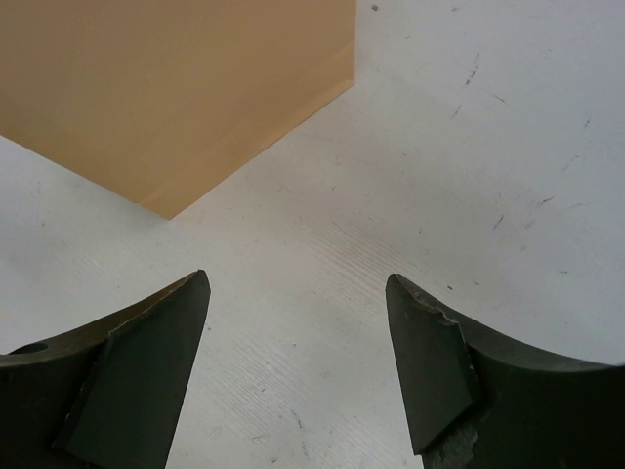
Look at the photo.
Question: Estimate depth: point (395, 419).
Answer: Roughly 29.8 centimetres

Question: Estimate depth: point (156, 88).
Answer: Roughly 20.3 centimetres

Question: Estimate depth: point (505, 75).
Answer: Roughly 33.8 centimetres

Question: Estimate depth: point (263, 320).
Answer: Roughly 31.8 centimetres

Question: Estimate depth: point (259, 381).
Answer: Roughly 31.0 centimetres

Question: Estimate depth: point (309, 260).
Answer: Roughly 32.3 centimetres

